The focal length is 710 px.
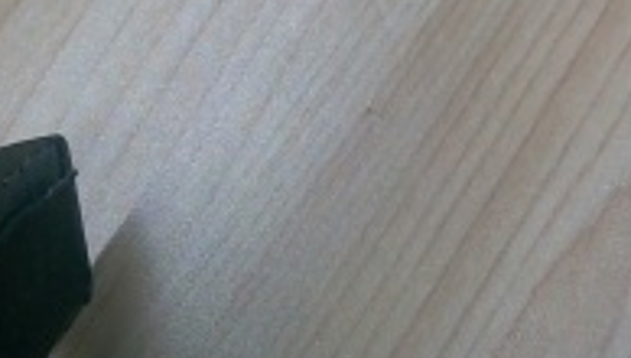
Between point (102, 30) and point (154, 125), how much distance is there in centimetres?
1.9

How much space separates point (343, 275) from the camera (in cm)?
9.8

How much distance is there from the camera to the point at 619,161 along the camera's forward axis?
10.1cm

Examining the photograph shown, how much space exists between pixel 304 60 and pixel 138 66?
0.026 metres

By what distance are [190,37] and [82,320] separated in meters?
0.045

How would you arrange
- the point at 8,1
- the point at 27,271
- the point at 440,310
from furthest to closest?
the point at 8,1 > the point at 440,310 > the point at 27,271

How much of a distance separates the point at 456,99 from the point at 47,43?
2.55 inches

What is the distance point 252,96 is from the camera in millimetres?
109

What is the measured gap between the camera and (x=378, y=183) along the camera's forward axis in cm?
10.2

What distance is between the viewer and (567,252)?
3.81 inches

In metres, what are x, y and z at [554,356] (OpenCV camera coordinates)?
(0.032, 0.024, 0.092)

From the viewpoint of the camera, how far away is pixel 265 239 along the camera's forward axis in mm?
100

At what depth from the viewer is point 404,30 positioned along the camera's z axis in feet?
0.365

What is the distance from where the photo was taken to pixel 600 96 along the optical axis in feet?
0.344

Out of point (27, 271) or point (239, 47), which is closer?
point (27, 271)

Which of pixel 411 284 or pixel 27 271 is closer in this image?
pixel 27 271

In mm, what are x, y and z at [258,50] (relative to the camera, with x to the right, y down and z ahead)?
(-9, -20, 112)

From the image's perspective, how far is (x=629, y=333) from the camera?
0.092 m

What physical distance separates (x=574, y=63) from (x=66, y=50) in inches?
3.13

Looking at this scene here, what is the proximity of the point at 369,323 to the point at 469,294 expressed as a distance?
14 mm

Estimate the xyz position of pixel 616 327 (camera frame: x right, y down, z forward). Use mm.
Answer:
(41, 20, 93)

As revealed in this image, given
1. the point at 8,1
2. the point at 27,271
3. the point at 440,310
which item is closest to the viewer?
the point at 27,271

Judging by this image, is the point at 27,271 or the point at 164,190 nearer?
the point at 27,271
